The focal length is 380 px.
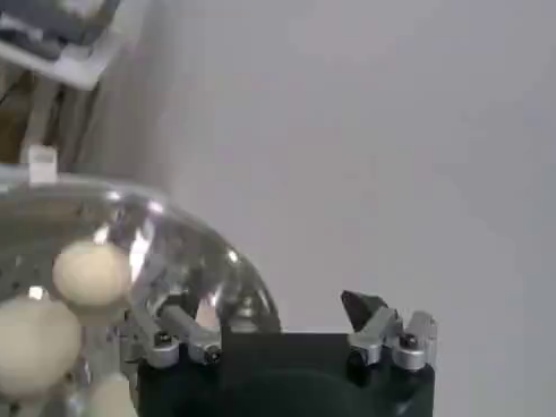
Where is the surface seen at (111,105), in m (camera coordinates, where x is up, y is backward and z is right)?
(0.393, -1.407, -0.640)

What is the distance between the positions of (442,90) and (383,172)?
0.114 metres

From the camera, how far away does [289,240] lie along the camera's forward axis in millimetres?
615

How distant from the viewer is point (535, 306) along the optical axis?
350 mm

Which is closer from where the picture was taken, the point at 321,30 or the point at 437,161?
the point at 437,161

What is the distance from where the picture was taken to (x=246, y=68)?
0.738 metres

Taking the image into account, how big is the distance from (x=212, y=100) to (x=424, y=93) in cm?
51.3

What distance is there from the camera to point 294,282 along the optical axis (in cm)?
60.0

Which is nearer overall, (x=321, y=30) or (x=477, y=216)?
(x=477, y=216)

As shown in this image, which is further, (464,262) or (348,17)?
(348,17)

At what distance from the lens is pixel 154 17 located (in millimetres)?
1125

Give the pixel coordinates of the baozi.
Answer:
[94,274]

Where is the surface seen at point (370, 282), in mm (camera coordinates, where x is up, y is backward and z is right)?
(-96, -490, 119)

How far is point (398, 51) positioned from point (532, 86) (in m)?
0.165

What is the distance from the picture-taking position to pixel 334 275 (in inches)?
21.13

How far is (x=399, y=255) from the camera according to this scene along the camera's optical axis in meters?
0.460

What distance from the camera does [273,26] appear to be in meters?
0.676

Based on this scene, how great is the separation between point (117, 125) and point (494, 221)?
1294mm
